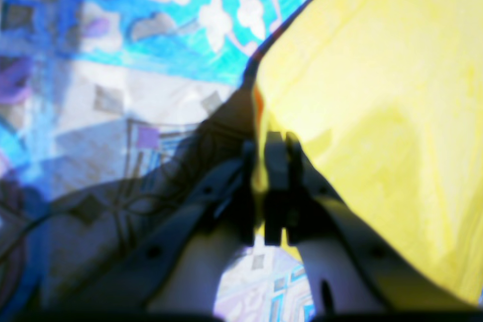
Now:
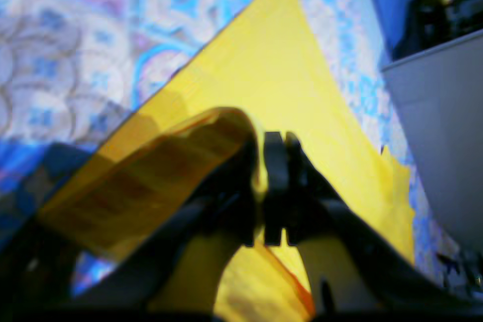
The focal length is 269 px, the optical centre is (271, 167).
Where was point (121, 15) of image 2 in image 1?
out of view
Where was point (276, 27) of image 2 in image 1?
out of view
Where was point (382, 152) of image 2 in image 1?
out of view
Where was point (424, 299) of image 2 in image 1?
on the gripper
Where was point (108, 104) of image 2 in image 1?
out of view
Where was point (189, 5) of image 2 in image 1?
out of view
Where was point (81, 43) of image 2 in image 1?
out of view
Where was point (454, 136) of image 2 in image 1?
out of view
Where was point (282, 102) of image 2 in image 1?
out of view
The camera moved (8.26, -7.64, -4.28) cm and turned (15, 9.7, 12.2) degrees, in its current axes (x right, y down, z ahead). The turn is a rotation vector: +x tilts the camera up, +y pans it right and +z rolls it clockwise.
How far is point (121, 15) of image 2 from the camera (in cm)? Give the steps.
Same point in image 1: out of view, so can't triangulate
Depth: about 20.0 cm
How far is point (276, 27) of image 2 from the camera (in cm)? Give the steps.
Same point in image 1: out of view, so can't triangulate
Depth: about 35.4 cm
